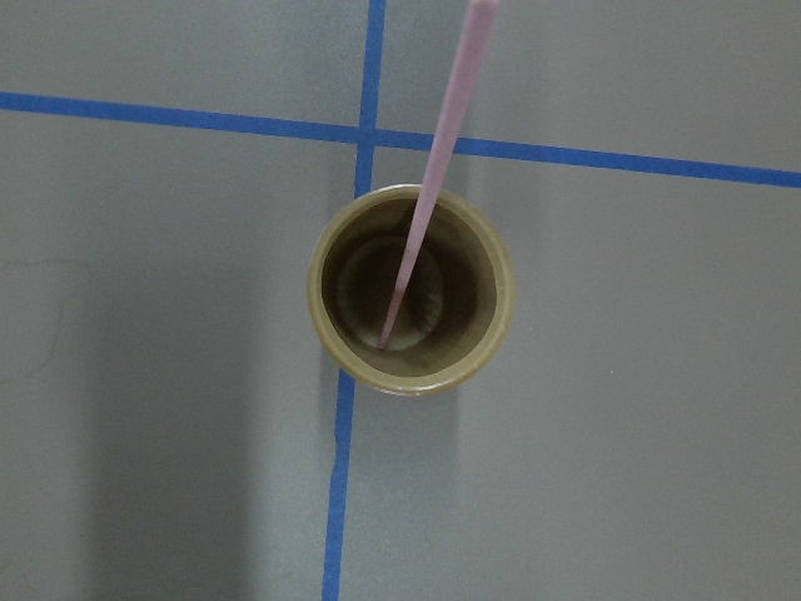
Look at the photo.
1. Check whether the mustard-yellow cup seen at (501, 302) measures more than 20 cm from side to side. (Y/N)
N
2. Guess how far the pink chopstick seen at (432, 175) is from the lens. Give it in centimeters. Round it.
21 cm
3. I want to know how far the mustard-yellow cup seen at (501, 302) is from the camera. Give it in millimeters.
230 mm
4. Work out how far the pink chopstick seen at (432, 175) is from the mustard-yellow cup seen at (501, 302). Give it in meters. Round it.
0.06 m
